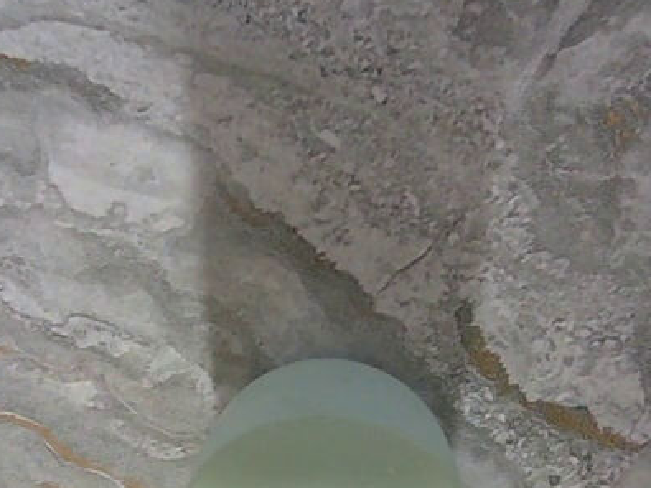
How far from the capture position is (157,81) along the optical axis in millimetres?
94

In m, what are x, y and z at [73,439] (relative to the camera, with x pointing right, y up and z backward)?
(-0.043, -0.034, -0.109)

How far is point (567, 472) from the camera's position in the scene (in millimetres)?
106

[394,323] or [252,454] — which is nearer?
[252,454]

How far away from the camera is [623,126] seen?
0.303 ft

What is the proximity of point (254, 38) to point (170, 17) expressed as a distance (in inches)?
0.47

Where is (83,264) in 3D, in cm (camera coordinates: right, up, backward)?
(-3.8, -0.3, -10.1)

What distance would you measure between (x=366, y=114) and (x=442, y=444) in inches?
1.89

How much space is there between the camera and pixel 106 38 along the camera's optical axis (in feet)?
0.306

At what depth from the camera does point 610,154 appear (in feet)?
0.306

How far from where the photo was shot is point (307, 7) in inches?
3.58

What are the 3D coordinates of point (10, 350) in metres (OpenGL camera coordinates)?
(-0.052, -0.018, -0.105)

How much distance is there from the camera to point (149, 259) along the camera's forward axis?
3.96 inches

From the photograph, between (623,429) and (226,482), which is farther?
(623,429)

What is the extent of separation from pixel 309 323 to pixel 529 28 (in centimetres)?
5.3

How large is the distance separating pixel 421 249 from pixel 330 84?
0.090 feet

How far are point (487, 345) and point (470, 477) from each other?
0.080ft

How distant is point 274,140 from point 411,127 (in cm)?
2.0

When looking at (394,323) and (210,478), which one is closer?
(210,478)

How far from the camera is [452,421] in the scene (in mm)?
104

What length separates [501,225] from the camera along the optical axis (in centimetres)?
9.7
